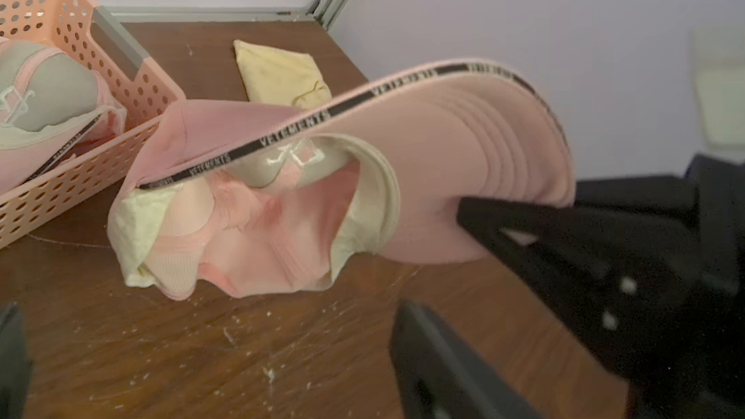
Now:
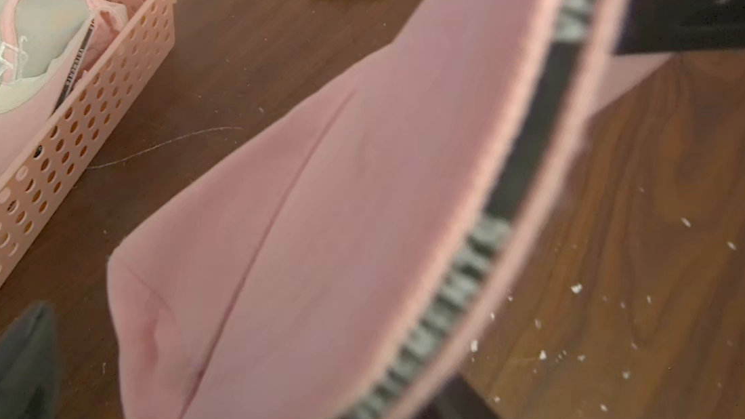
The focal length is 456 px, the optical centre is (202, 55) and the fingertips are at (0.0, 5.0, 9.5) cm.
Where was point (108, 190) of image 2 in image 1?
[35, 265]
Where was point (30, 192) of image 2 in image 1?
out of view
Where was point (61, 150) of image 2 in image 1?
[19, 211]
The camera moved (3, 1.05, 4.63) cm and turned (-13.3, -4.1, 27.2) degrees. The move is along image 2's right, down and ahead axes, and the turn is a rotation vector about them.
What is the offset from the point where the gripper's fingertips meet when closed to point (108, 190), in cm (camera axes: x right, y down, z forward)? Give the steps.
Same point in image 1: (35, 265)
Lens distortion: small, but non-square pixels can throw off triangulation
Depth ≈ 33.8 cm
Right of the camera ≈ -7.0 cm
Down from the camera ≈ 9.3 cm
Offset = (right, down, depth) - fingertips = (-7.0, 9.3, 33.8) - (0.0, 5.0, 9.5) = (-7.0, 4.3, 24.3) cm
If I closed now, would that point be between the fingertips? no
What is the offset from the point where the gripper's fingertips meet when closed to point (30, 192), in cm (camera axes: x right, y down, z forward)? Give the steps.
Same point in image 1: out of view, so can't triangulate
Depth ≈ 29.1 cm
Right of the camera ≈ -11.0 cm
Down from the camera ≈ 8.1 cm
Offset = (right, down, depth) - fingertips = (-11.0, 8.1, 29.1) - (0.0, 5.0, 9.5) = (-11.0, 3.1, 19.6) cm
If I closed now, would that point be between the fingertips? no
